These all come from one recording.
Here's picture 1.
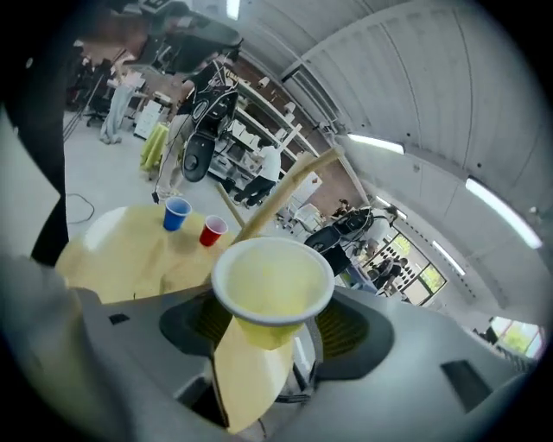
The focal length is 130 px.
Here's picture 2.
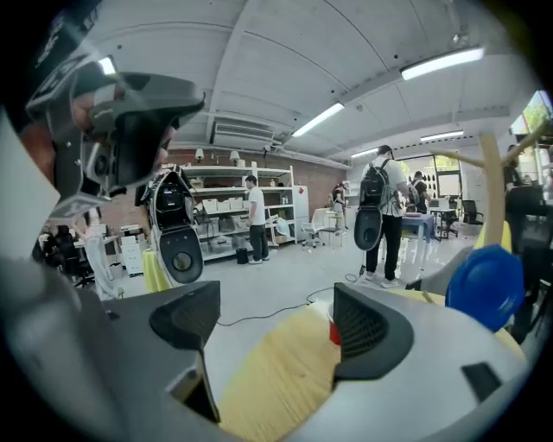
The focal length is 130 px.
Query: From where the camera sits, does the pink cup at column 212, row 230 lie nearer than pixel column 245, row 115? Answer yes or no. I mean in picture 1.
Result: Yes
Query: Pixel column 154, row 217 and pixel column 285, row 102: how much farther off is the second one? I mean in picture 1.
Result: 2.28 m
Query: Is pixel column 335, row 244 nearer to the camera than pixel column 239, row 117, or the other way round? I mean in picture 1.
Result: Pixel column 335, row 244
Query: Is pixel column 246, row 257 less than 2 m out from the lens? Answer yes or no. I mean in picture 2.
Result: No
